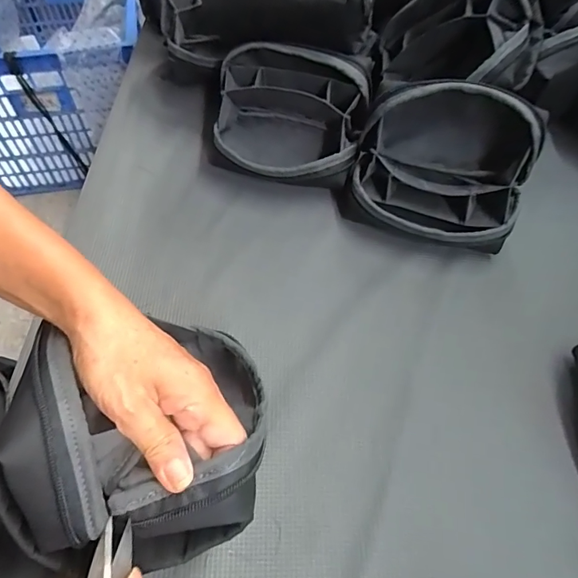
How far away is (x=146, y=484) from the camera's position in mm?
223

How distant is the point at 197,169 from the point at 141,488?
395 millimetres

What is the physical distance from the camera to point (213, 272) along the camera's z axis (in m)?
0.43

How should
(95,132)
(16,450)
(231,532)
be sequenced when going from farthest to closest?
1. (95,132)
2. (231,532)
3. (16,450)

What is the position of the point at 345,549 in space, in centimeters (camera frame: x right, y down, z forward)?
(4.0, 18.2, 30.7)

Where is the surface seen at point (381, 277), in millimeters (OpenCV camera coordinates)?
(93, -12, 440)

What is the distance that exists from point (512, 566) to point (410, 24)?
0.55 metres

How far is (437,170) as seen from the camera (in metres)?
0.47

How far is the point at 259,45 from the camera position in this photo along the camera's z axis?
1.554ft

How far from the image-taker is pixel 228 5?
488 mm

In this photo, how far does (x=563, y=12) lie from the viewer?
607mm

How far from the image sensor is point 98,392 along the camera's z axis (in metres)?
0.21

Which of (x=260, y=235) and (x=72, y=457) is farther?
(x=260, y=235)

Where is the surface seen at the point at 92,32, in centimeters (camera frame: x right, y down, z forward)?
(-60.8, -79.2, 133.6)

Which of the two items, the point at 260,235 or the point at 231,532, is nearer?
the point at 231,532

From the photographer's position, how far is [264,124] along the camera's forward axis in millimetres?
530

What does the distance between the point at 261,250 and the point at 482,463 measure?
27.3 cm

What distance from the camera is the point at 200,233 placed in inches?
18.43

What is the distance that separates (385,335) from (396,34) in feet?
1.25

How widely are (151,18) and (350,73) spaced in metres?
0.43

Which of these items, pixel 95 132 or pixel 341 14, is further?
pixel 95 132

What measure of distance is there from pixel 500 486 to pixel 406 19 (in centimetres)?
50.2

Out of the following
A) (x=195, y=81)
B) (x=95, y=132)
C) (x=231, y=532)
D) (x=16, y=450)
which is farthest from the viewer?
(x=95, y=132)
